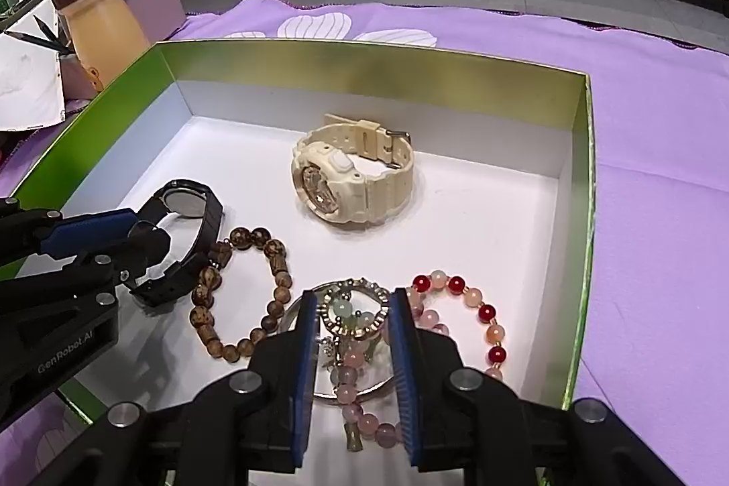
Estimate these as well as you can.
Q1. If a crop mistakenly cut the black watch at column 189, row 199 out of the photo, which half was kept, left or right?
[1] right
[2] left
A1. [1]

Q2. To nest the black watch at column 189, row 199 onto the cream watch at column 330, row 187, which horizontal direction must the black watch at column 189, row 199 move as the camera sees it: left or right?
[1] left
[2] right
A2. [2]

